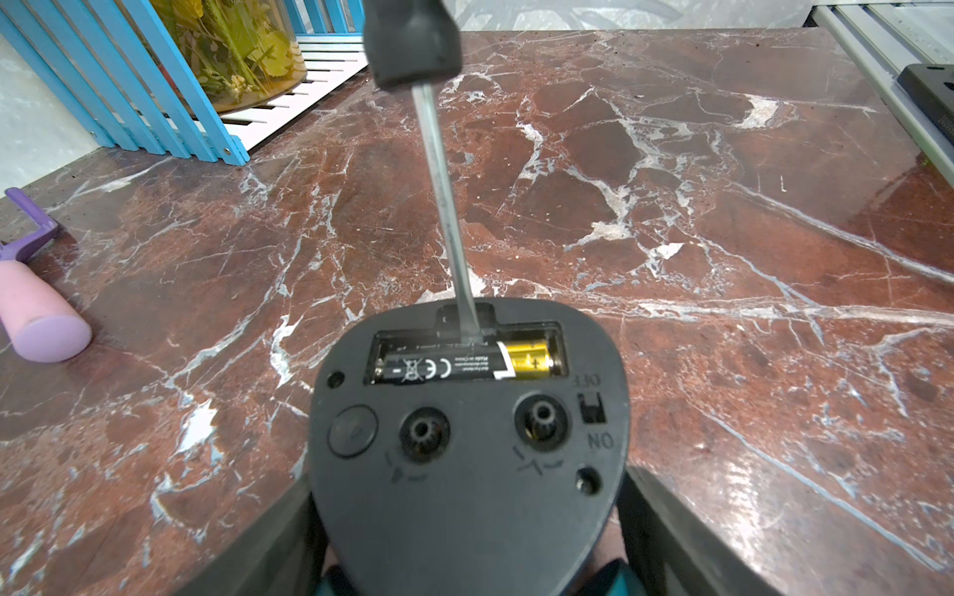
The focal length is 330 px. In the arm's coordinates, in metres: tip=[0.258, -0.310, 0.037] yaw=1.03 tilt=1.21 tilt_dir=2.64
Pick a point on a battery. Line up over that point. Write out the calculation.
Battery: at (409, 365)
Going straight down, the gripper lands at: (475, 485)
Gap right in the image ≈ -0.016 m
Gap up in the image ≈ 0.022 m
Image right, in the arm's axes = (cos(yaw), sin(yaw)) = (cos(1.03), sin(1.03)) = (0.515, 0.857)
Image up, in the arm's axes = (-sin(yaw), cos(yaw)) = (-0.857, 0.515)
Move = gap right × image right + gap up × image up = -0.016 × (0.515, 0.857) + 0.022 × (-0.857, 0.515) = (-0.027, -0.002) m
New position = tip + move = (0.258, -0.310) + (-0.027, -0.002) = (0.231, -0.312) m
Distance to move = √((-0.027)² + (-0.002)²) = 0.027 m
Lined up already (within 0.02 m)? 0.027 ≥ 0.02, so no
